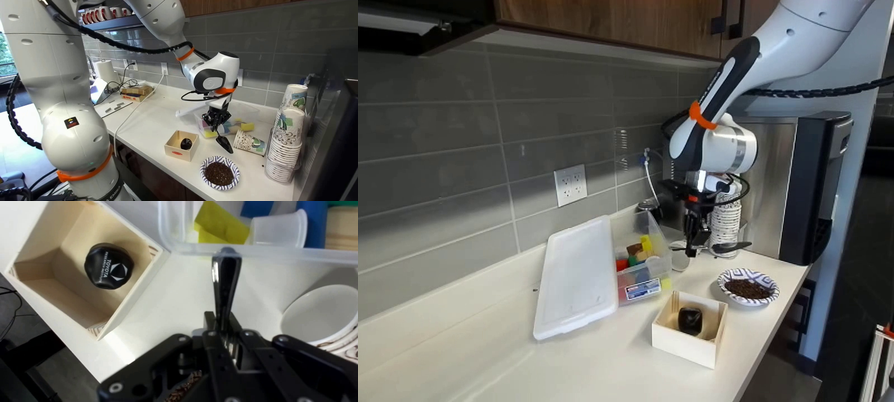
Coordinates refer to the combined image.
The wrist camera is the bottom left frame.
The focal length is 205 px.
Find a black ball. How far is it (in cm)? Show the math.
Location: (109, 266)
Opposite edges: (102, 288), (114, 245)
Size in the image = √((114 − 102)² + (288 − 245)²) = 45 px
Actual size ≈ 5.2 cm
Depth = focal length × actual size / size in the image = 205 × 5.2 / 45 = 23.7 cm
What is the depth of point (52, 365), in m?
1.29
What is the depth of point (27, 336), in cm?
123.2
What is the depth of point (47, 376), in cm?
130.8
